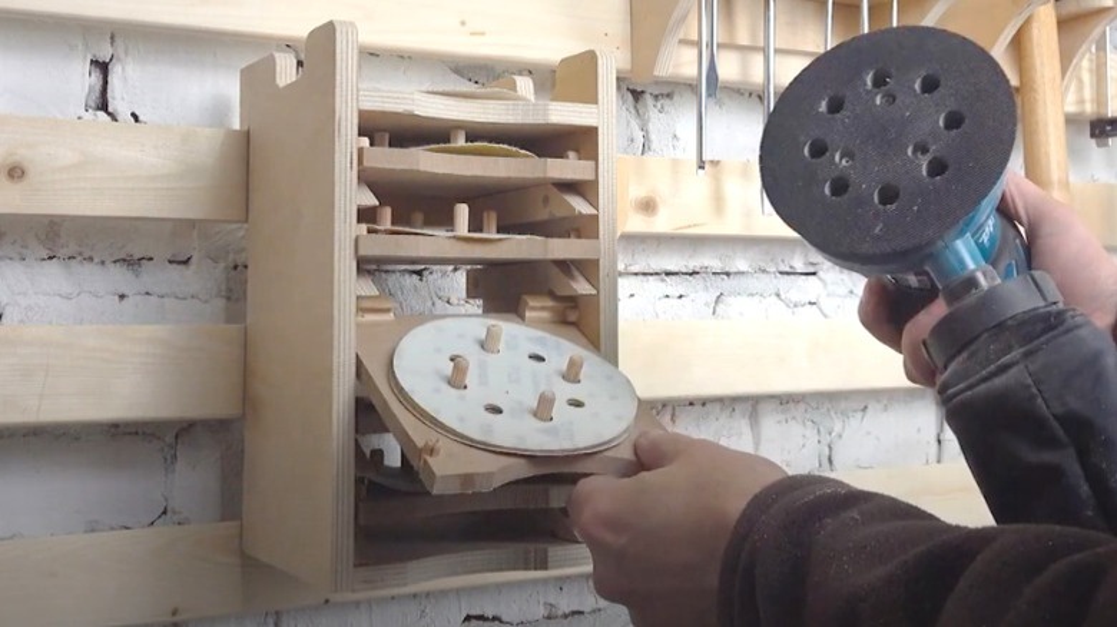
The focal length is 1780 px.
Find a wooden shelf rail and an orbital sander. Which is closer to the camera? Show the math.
Wooden shelf rail: pixel (468, 249), depth ~ 96.4 cm
Orbital sander: pixel (907, 175), depth ~ 79.0 cm
Compare the depths: 79.0 < 96.4
Closer: orbital sander
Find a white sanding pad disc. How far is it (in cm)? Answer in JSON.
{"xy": [513, 388], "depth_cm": 92.4}
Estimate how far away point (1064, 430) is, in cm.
79.2
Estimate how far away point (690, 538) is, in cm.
80.5
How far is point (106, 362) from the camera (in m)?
1.05
